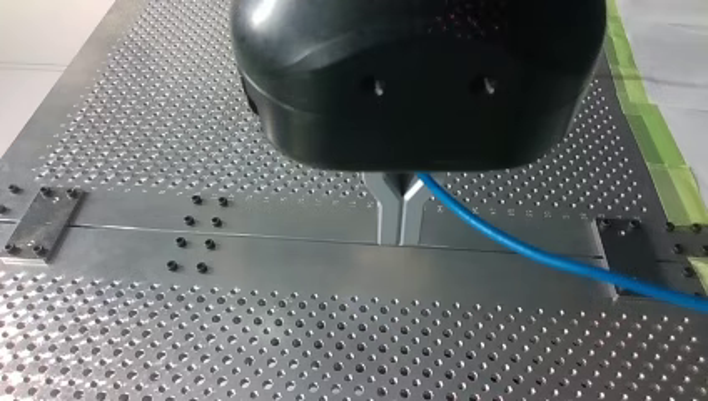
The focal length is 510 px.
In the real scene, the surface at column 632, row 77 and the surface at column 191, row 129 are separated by 624 mm, point to point.
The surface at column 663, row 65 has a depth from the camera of 767 mm.
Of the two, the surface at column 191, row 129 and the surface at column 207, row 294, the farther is the surface at column 191, row 129.
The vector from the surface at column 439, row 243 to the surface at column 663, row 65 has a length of 503 mm.
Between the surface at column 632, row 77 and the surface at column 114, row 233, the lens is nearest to the surface at column 114, row 233.
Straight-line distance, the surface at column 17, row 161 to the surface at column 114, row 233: 185 mm.
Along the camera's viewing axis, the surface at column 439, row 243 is 546 mm out.
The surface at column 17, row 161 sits 615 mm from the camera.
